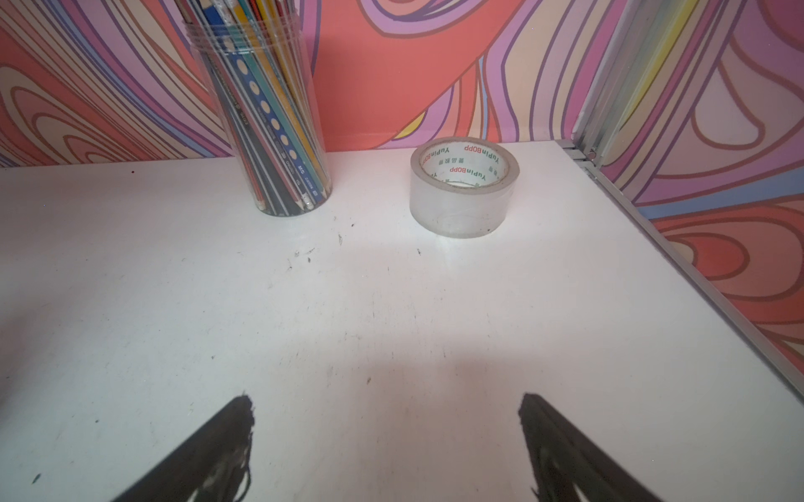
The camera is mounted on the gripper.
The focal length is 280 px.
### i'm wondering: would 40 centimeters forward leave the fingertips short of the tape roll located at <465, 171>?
No.

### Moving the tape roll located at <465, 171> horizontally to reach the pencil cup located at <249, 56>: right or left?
Left.

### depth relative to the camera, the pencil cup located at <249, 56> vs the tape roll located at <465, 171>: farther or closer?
Closer.

